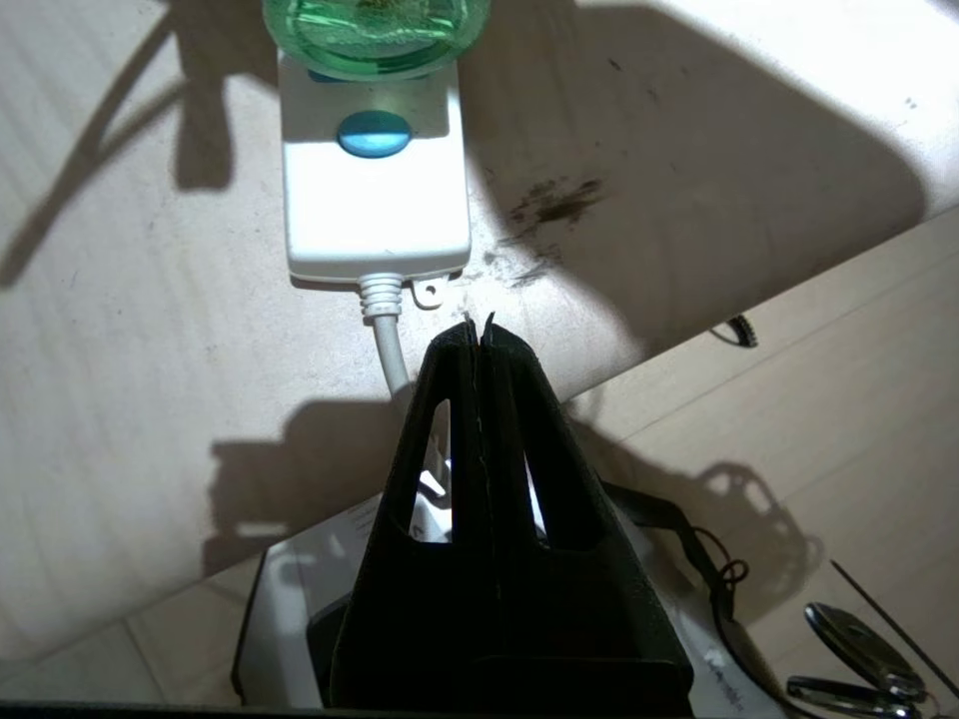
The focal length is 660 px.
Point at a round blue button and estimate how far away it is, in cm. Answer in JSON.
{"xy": [374, 134], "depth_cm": 18.6}
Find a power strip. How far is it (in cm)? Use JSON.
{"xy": [377, 189], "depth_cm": 19.1}
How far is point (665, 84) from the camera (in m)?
0.234
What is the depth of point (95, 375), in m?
0.210
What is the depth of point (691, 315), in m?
0.229
